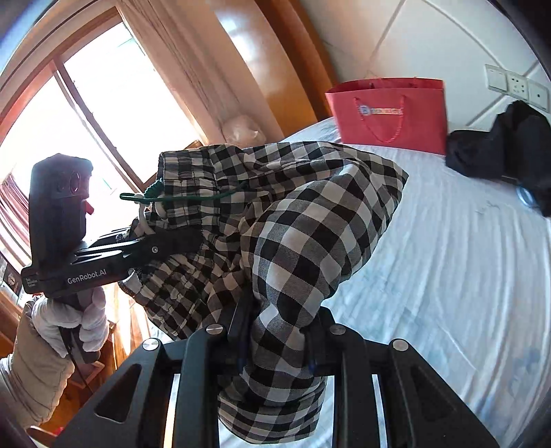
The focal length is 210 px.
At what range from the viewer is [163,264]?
0.132 m

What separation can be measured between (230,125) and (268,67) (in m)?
0.586

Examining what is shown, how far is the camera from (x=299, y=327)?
0.079 m

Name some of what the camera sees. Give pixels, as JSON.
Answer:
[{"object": "bright window", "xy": [90, 102]}]

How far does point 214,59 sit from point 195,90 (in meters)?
0.243

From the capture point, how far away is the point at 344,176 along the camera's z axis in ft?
0.303

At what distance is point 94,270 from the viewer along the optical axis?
0.112 m

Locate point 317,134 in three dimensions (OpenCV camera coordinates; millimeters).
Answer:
(130, -284, 557)

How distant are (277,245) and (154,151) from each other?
1.790m

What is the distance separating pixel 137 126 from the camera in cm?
132.6

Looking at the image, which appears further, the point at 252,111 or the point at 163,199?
the point at 252,111

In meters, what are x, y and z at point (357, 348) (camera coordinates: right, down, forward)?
(0.031, 0.042, 0.064)

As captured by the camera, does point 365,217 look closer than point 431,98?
Yes

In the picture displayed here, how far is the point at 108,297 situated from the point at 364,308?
3.135m

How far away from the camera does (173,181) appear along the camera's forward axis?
0.138 metres

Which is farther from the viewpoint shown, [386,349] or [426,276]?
[426,276]

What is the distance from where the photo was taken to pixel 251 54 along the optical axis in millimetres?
705

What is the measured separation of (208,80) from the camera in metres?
1.038
